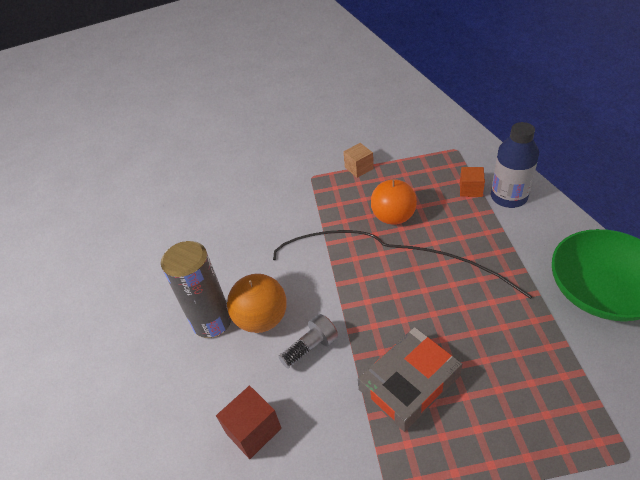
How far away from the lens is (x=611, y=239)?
69.4 centimetres

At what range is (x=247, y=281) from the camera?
659 mm

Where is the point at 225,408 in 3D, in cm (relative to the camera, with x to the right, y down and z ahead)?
(-10.0, 17.9, 57.1)

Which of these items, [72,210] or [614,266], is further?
[72,210]

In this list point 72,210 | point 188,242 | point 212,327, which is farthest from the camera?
point 72,210

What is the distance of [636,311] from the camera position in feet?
2.100

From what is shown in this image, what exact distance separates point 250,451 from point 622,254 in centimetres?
52.1

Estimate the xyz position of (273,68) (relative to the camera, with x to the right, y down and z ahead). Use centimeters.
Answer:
(-9.8, -36.1, 113.1)

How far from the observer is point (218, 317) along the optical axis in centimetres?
66.6

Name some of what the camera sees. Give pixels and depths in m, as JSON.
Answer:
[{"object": "bowl", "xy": [600, 273], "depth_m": 0.689}, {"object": "block", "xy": [249, 421], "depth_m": 0.558}]

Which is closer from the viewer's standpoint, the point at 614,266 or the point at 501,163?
the point at 614,266

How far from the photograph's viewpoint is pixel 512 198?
2.542 feet

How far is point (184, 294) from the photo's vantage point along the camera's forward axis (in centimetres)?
61.8

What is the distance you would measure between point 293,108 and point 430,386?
624 millimetres

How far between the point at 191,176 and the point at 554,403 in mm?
645

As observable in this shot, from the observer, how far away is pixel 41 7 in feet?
8.299

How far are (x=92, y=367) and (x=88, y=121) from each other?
581 mm

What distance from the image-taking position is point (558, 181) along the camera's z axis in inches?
74.05
